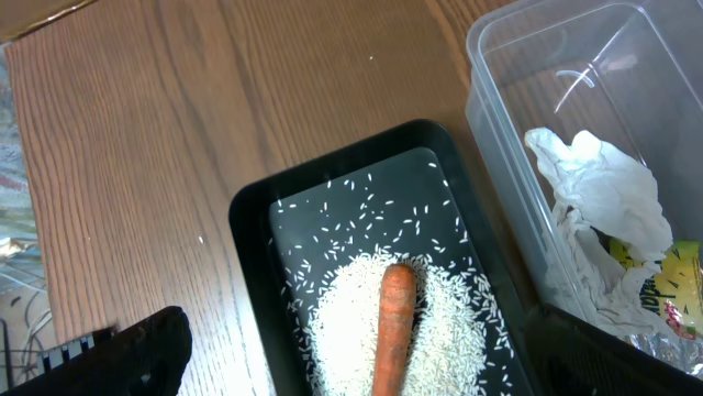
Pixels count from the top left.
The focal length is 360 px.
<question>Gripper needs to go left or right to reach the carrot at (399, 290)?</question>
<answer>Right</answer>
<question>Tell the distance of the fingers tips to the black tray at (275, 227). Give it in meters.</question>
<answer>0.234 meters</answer>
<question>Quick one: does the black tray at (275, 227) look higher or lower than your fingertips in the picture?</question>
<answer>Higher</answer>
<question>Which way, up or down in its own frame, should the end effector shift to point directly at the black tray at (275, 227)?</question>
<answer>Down</answer>
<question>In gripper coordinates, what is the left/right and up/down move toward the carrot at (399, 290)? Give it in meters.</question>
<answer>Right 0.034 meters, down 0.107 meters</answer>
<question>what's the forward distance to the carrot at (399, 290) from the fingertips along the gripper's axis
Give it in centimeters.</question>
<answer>13.8 centimeters</answer>
